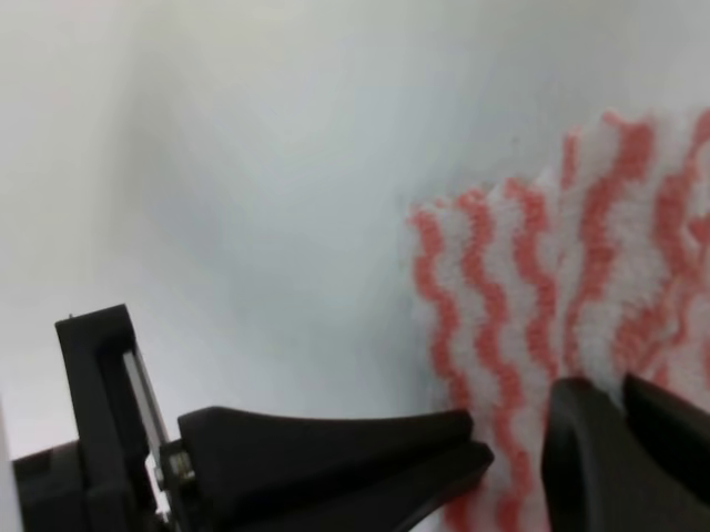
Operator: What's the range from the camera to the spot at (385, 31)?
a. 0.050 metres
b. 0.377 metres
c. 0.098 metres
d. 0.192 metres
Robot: d
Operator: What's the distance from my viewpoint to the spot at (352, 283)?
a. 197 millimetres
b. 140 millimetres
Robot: a
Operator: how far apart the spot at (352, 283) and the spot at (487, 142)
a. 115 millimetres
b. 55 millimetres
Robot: b
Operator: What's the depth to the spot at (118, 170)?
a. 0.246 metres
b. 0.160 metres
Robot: a
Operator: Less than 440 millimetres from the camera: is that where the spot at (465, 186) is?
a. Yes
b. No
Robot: a
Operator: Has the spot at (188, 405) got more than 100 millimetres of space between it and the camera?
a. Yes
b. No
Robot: a
